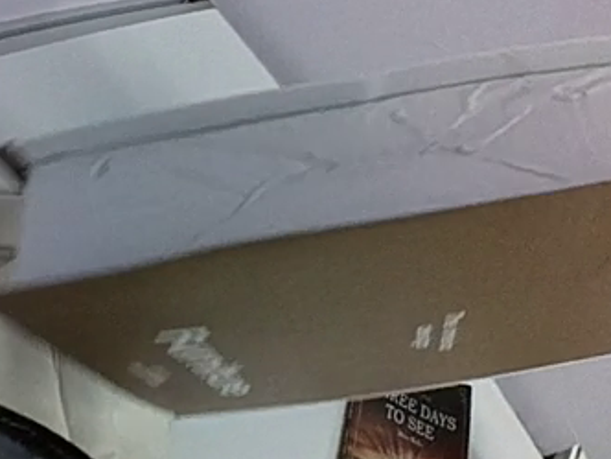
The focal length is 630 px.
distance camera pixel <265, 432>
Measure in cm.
About 47.4 centimetres from the camera.
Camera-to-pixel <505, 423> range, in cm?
The camera is 68.9 centimetres from pixel <505, 423>.
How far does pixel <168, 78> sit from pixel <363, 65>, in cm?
My estimate is 22.4 centimetres.
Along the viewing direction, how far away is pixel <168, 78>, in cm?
Looks like 60.9 centimetres.
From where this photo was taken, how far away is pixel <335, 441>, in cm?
Pixel <335, 441> sits about 51.5 centimetres away.
